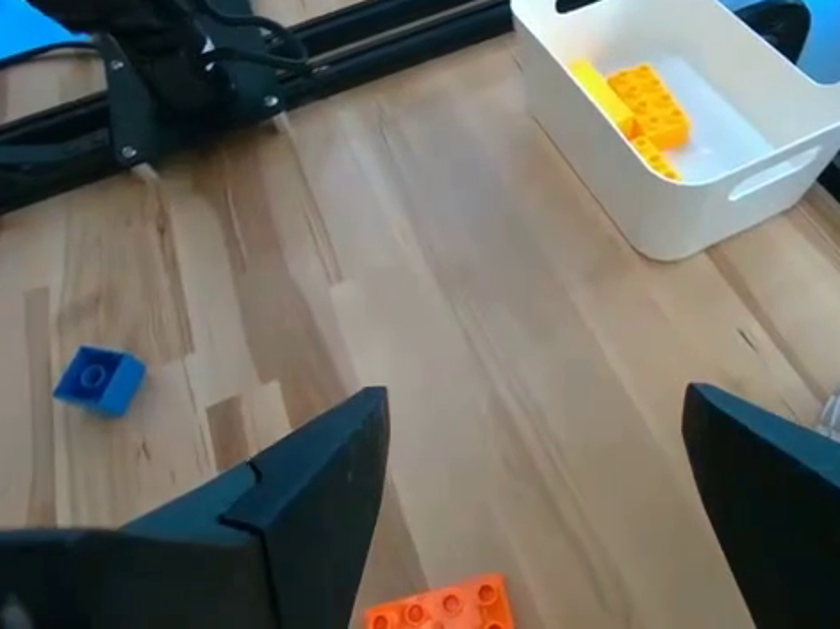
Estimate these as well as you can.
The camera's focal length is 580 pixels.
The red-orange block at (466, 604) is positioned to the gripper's left.
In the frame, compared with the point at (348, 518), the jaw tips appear higher.
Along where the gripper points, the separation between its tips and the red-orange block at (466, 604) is 10 centimeters.
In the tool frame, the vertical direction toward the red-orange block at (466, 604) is down.
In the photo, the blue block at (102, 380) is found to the left of the gripper.
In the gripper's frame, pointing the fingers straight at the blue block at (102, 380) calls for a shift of 23 centimeters left and 10 centimeters down.
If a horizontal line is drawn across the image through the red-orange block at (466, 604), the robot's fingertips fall above it.
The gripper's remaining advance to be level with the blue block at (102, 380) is 19 centimeters.
